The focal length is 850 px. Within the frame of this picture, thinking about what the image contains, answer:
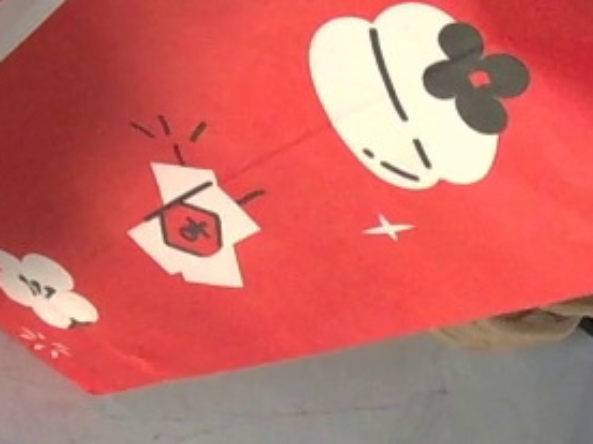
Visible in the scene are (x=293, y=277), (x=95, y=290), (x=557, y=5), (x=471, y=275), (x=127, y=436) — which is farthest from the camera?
(x=127, y=436)

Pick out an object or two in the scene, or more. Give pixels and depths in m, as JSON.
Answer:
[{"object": "red bag", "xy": [454, 63], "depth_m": 0.139}]

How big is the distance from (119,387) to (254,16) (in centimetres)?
18.4

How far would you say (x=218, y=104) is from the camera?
168 mm

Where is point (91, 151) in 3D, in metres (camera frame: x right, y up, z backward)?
(-0.048, 0.016, -0.195)

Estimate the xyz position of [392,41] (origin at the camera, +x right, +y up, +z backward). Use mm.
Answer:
(16, 30, -141)

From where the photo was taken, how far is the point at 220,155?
17.9 centimetres

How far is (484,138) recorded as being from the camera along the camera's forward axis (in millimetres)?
148

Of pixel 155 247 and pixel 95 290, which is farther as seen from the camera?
pixel 95 290

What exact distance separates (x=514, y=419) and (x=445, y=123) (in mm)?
356

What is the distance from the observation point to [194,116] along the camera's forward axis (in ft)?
0.569

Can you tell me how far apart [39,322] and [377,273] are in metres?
0.136

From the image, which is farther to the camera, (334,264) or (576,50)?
(334,264)

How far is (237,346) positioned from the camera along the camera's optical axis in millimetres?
236

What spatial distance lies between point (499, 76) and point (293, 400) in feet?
0.845

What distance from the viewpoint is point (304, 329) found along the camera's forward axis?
8.55 inches

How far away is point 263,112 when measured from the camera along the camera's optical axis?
165 millimetres

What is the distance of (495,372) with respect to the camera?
0.468 m
